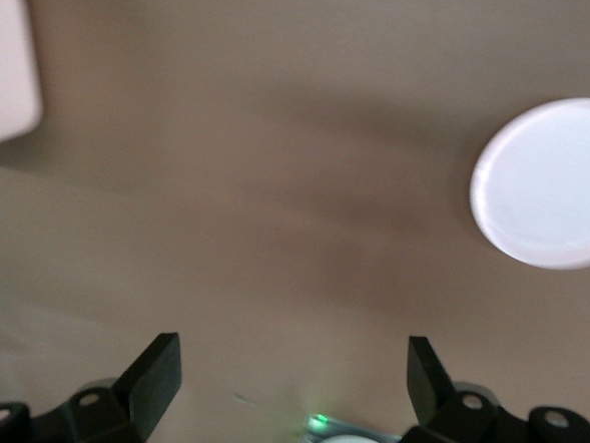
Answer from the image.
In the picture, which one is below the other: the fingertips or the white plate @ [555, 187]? the fingertips
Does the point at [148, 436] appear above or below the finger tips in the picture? below
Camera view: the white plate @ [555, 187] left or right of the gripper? right
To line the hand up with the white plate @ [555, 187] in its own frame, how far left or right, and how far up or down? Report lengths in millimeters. right: 267, up: 47
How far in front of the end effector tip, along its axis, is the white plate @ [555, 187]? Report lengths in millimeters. 261
